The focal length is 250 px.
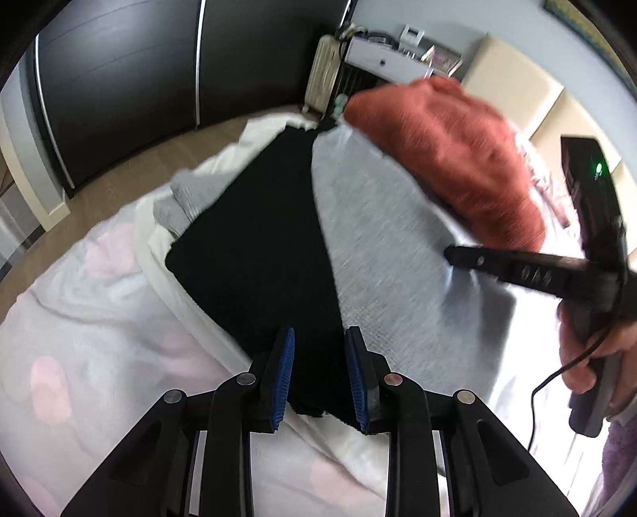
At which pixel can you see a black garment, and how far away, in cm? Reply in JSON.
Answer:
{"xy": [258, 239], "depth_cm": 14.0}

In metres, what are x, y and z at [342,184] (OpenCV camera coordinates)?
(0.018, -0.064, 0.177)

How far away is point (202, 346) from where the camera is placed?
0.161 metres

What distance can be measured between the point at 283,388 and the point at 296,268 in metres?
0.071

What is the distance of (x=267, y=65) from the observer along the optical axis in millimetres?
920

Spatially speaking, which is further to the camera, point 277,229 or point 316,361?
point 277,229

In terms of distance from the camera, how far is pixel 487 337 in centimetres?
14.8

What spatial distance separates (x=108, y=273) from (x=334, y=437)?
0.229 metres

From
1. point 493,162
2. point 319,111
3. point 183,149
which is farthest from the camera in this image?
point 319,111

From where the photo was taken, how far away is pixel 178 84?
698 millimetres

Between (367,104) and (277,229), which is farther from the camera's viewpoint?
(367,104)

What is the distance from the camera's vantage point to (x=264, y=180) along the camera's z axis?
0.529ft

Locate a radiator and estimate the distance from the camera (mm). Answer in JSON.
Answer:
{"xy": [322, 72], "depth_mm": 1031}

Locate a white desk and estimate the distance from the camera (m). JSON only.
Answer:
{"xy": [389, 64], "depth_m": 0.772}

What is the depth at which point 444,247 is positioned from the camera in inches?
6.85

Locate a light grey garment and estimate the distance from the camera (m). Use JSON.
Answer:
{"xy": [382, 247], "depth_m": 0.157}

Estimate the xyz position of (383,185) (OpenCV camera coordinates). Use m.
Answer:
(0.053, -0.069, 0.188)

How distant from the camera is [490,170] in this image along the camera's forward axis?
0.191 metres

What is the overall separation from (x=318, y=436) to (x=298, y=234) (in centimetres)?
12.6

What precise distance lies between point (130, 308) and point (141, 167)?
1028mm

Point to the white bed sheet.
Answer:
(99, 318)

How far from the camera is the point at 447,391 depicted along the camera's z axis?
12.2 cm
